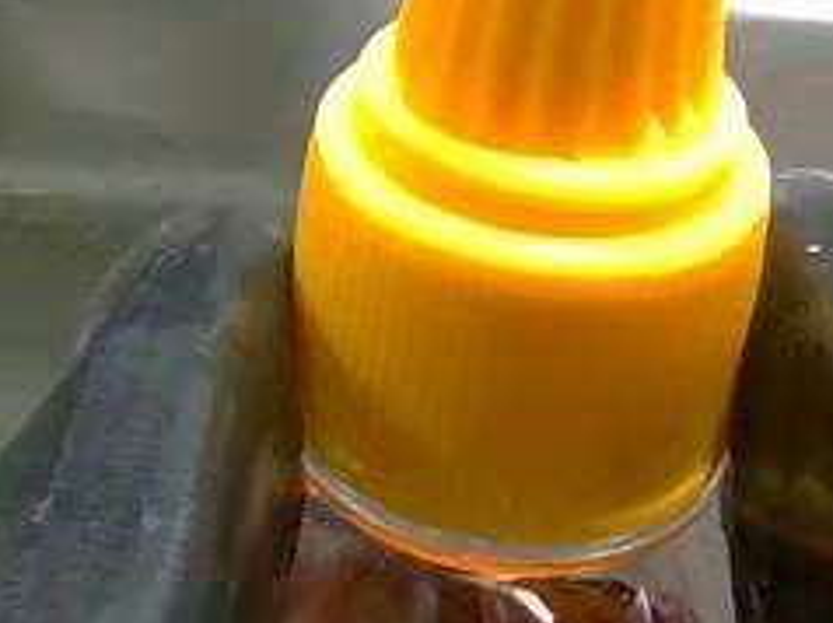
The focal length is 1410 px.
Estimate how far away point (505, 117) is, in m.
0.07
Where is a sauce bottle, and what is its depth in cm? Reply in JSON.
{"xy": [530, 239], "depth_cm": 7.2}
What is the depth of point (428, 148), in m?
0.07
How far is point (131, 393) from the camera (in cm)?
7.1
